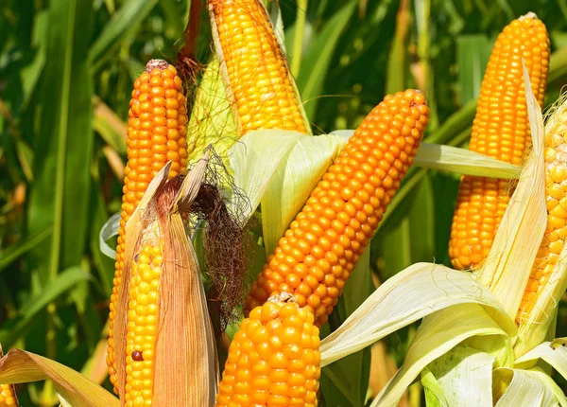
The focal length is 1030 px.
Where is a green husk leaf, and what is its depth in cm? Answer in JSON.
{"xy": [409, 307], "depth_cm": 61.7}
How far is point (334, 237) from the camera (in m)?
0.630
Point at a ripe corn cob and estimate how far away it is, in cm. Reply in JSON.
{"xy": [149, 153], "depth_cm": 62.8}
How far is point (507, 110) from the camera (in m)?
0.766
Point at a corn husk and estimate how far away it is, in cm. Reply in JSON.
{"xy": [520, 221], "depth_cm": 65.2}
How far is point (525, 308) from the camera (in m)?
0.648
